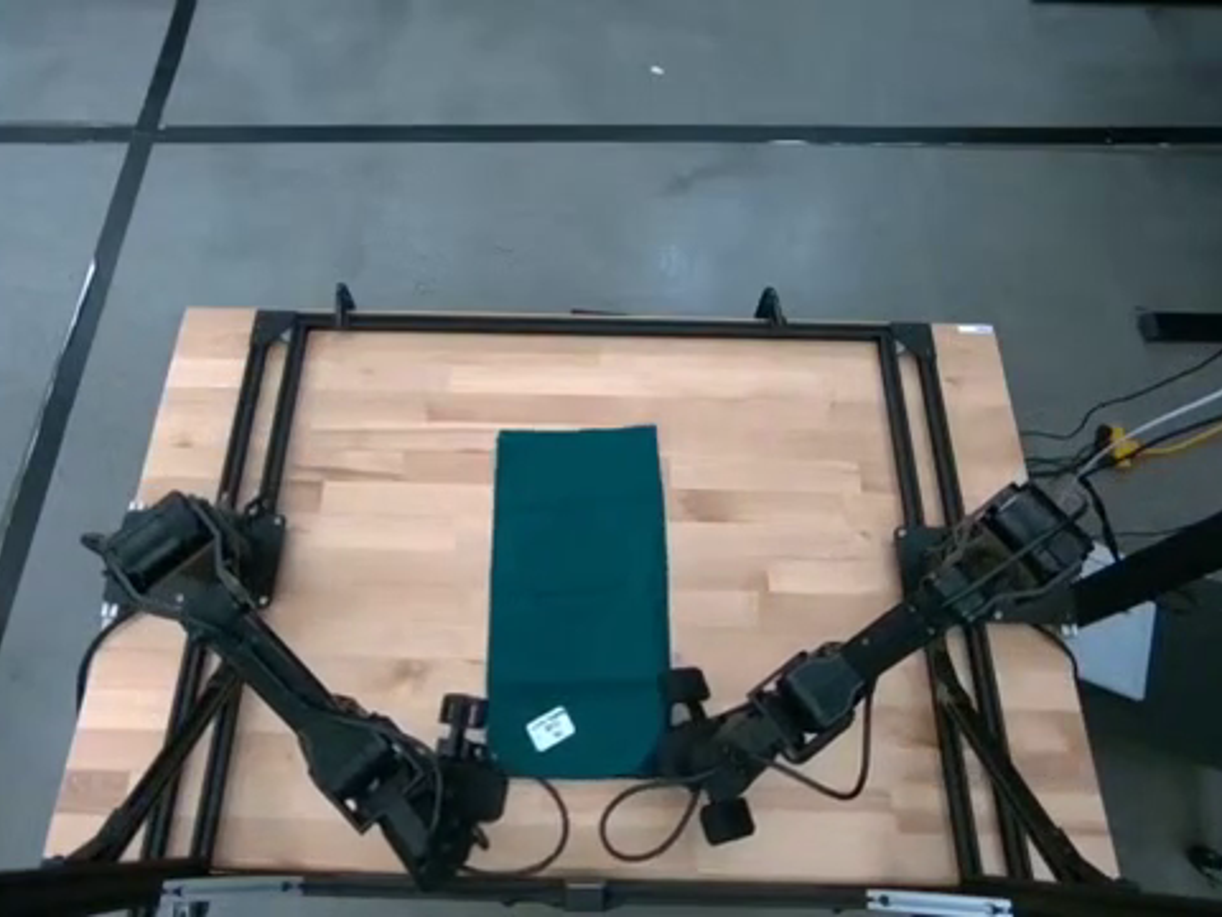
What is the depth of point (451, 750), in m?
0.865
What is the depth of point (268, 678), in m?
0.670
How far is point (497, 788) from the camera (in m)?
0.800
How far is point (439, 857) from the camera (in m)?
0.718
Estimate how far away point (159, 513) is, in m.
0.667
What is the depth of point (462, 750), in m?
0.874
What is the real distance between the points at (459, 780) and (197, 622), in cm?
31.6
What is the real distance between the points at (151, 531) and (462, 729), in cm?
37.8
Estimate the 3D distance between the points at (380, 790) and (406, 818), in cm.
3.5
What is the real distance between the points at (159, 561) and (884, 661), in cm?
62.7
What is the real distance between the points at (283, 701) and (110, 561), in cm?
18.1
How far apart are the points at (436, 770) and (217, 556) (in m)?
0.312
